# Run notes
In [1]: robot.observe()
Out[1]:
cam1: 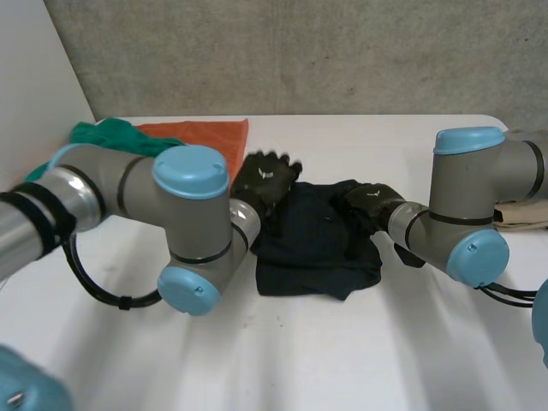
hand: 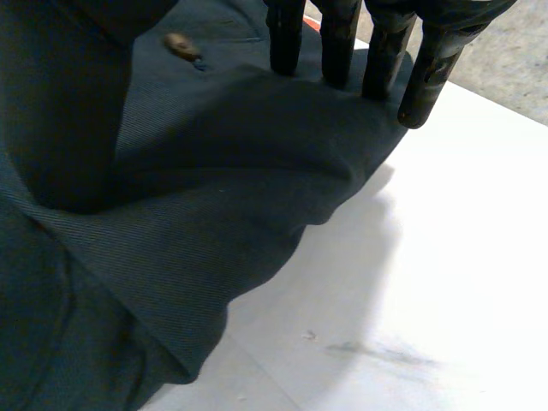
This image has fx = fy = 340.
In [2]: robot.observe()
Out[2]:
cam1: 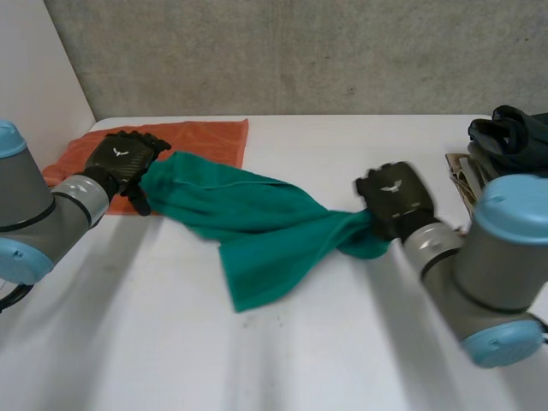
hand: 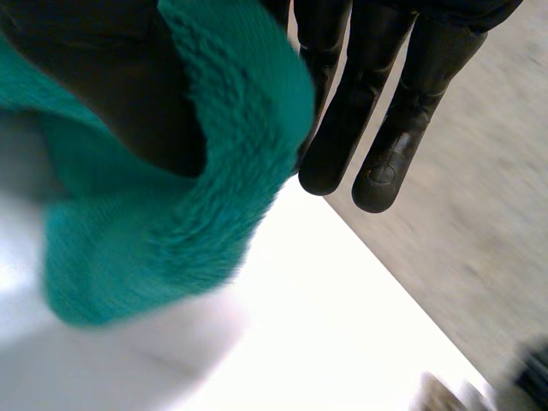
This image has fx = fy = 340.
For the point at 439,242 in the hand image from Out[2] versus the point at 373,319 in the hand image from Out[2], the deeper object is the point at 439,242 in the hand image from Out[2].
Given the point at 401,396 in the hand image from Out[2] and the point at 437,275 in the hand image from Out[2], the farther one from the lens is the point at 437,275 in the hand image from Out[2].
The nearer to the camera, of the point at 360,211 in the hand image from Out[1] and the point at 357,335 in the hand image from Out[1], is the point at 357,335 in the hand image from Out[1].
